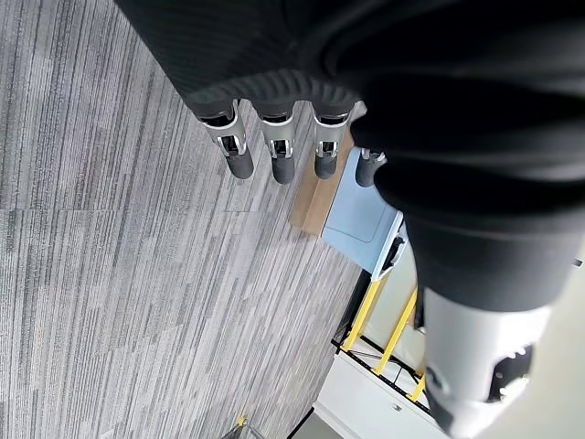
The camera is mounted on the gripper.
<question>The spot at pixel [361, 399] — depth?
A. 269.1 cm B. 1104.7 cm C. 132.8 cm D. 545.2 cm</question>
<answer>A</answer>
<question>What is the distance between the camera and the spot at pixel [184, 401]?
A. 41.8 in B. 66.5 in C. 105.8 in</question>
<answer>A</answer>
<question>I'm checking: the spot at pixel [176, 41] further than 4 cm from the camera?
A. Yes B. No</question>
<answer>A</answer>
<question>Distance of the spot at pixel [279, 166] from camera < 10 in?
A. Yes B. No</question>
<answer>A</answer>
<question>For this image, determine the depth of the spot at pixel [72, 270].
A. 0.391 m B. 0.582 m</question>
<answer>B</answer>
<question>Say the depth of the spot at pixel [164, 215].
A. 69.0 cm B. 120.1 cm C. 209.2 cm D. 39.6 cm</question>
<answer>A</answer>
